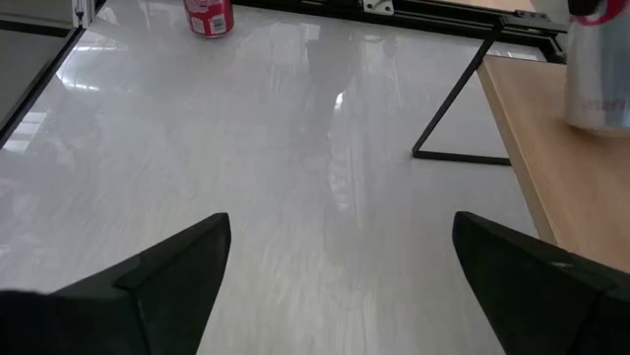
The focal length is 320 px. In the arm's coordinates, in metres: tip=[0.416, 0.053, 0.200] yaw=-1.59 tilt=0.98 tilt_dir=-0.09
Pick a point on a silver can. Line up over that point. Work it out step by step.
Silver can: at (598, 59)
Going straight down, the gripper lands at: (302, 335)
Offset right in the picture ≈ 0.167 m
Offset up in the picture ≈ 0.123 m
Picture right, in the arm's axes = (cos(yaw), sin(yaw)) = (cos(-1.59), sin(-1.59)) = (-0.019, -1.000)
Picture up, in the arm's axes = (-sin(yaw), cos(yaw)) = (1.000, -0.019)
Move = offset right * picture right + offset up * picture up = 0.167 * (-0.019, -1.000) + 0.123 * (1.000, -0.019) = (0.120, -0.169) m
Target = tip + move = (0.416, 0.053) + (0.120, -0.169) = (0.536, -0.116) m
Distance to move = sqrt(0.120^2 + (-0.169)^2) = 0.207 m
Lined up to begin with (within 0.02 m)? 0.207 >= 0.02, so no
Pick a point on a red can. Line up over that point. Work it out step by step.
Red can: at (213, 15)
Going straight down, the gripper lands at: (302, 335)
Offset right in the picture ≈ -0.138 m
Offset up in the picture ≈ 0.392 m
Picture right, in the arm's axes = (cos(yaw), sin(yaw)) = (cos(-1.59), sin(-1.59)) = (-0.019, -1.000)
Picture up, in the arm's axes = (-sin(yaw), cos(yaw)) = (1.000, -0.019)
Move = offset right * picture right + offset up * picture up = -0.138 * (-0.019, -1.000) + 0.392 * (1.000, -0.019) = (0.395, 0.131) m
Target = tip + move = (0.416, 0.053) + (0.395, 0.131) = (0.811, 0.184) m
Distance to move = sqrt(0.395^2 + 0.131^2) = 0.416 m
Lined up to begin with (within 0.02 m)? 0.416 >= 0.02, so no
